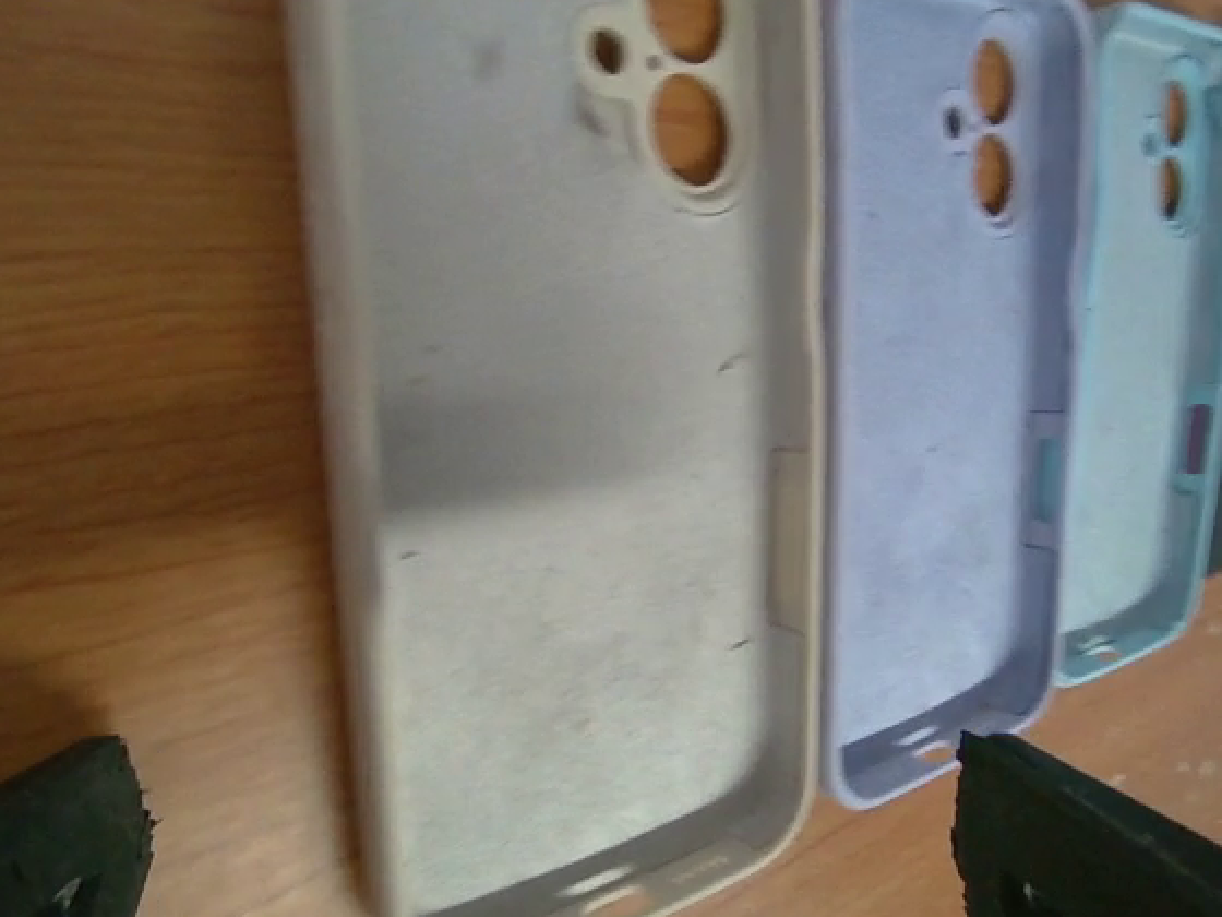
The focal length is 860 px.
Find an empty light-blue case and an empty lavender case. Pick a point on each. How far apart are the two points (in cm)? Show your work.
Empty light-blue case: at (1153, 322), depth: about 21.3 cm
Empty lavender case: at (945, 365), depth: about 16.7 cm
Difference in the image plane: about 7.7 cm
Depth difference = 21.3 - 16.7 = 4.6 cm
Distance = sqrt(difference in the image plane^2 + depth difference^2) = sqrt(7.7^2 + 4.6^2) = 9.0 cm
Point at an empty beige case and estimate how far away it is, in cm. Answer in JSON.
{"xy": [574, 453], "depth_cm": 12.1}
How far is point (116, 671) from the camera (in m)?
0.096
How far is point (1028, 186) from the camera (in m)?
0.174
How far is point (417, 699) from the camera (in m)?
0.113
